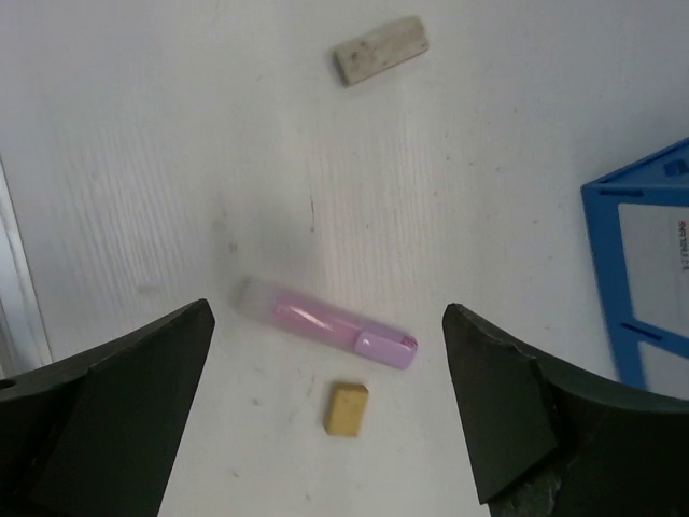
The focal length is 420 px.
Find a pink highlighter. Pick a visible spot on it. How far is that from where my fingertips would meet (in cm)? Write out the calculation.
Where the fingertips would meet: pixel (326, 311), depth ~ 14.9 cm
Pink highlighter: pixel (291, 311), depth ~ 26.3 cm
Forward = object depth - fingertip depth = 26.3 - 14.9 = 11.4 cm
Right of the fingertips ~ -2.7 cm
Down from the fingertips ~ 1.3 cm
Total distance = sqrt(forward**2 + right**2 + down**2) = sqrt(11.4**2 + (-2.7)**2 + 1.3**2) = 11.8 cm
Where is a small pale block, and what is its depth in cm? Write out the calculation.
Position in the image: (401, 40)
Edges: (373, 31), (389, 67)
Span in the image = sqrt((389 - 373)**2 + (67 - 31)**2) = 39 px
Physical span ~ 2.2 cm
Distance = focal length * physical span / span in the image = 420 * 2.2 / 39 = 23.7 cm
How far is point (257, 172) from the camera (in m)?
0.24
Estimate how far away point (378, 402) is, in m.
0.29
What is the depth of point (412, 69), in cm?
25.4
